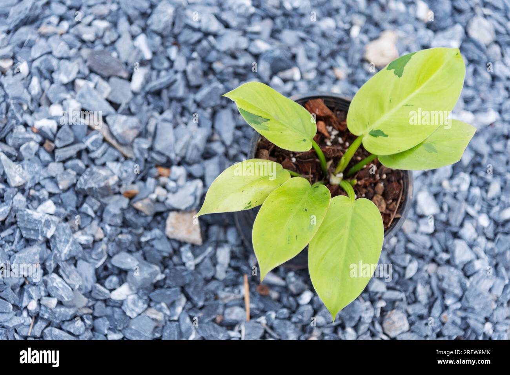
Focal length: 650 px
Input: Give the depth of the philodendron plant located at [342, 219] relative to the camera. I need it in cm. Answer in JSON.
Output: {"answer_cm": 42.9}
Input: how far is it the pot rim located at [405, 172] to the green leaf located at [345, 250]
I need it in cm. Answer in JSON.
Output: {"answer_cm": 9.3}
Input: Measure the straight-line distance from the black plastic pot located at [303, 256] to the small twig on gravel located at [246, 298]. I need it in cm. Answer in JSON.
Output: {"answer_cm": 5.9}
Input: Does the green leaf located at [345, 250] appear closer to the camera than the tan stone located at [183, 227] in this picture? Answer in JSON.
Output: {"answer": true}
